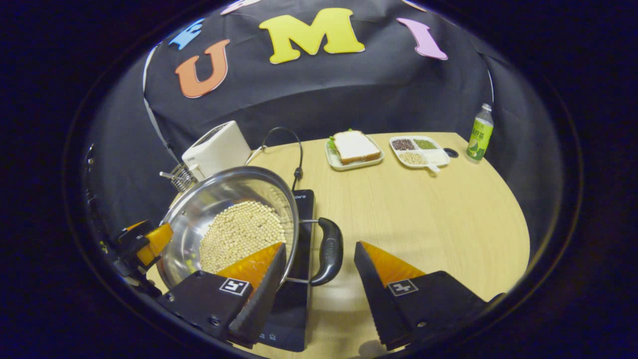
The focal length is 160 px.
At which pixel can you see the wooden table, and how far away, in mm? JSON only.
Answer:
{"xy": [423, 209], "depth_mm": 275}

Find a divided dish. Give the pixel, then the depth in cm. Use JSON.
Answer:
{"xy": [421, 148], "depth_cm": 39.7}

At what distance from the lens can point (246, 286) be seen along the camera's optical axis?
0.07 metres

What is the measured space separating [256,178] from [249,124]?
1.545 feet

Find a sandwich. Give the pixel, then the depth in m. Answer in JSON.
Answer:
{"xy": [354, 147], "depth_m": 0.411}

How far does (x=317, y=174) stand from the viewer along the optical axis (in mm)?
412

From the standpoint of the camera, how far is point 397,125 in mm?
598

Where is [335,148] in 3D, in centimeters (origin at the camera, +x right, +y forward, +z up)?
(4.2, 44.0, 11.1)

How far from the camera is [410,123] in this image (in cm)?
58.3

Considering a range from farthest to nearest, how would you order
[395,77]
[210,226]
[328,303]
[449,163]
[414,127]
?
[414,127], [395,77], [449,163], [210,226], [328,303]

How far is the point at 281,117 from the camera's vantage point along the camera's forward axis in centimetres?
58.4

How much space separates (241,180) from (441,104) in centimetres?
81.9

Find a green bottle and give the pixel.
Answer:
[480,133]

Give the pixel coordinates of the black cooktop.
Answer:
(292,311)

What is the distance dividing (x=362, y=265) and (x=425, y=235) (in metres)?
0.20

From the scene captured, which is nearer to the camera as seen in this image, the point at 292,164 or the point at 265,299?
the point at 265,299

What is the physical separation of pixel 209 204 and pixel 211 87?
55.8 cm

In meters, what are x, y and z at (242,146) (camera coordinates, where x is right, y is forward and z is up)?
(-0.274, 0.507, 0.147)

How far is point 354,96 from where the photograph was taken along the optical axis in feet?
1.70

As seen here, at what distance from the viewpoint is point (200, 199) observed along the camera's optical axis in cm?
25.3

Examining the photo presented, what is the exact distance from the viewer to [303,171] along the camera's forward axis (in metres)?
0.43

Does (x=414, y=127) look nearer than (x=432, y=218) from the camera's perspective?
No
